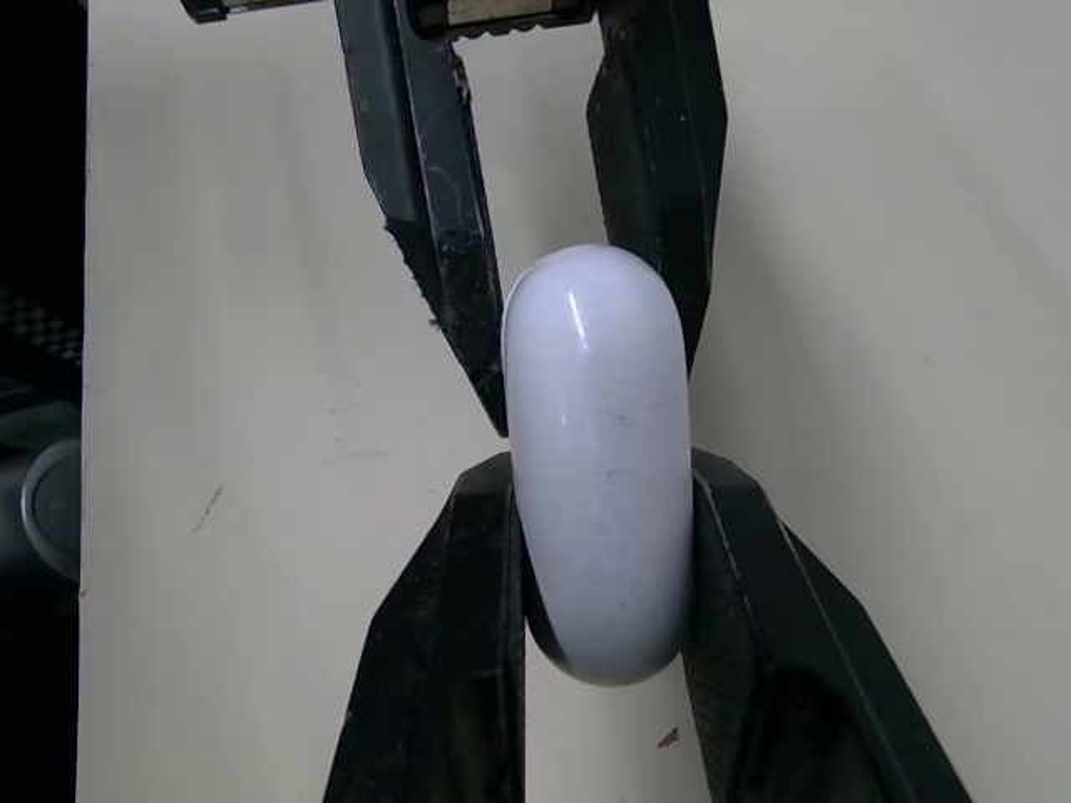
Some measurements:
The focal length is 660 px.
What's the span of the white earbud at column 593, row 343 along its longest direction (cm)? approx. 4.9 cm
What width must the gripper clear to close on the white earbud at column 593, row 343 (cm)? approx. 1.9 cm
